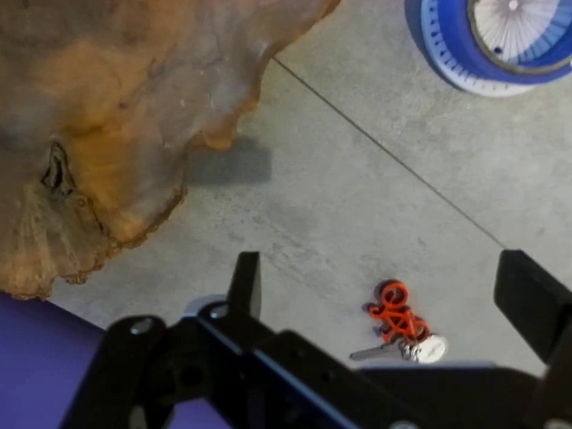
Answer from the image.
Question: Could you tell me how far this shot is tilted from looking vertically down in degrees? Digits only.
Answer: 20

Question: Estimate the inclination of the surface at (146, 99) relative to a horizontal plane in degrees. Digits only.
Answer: 21

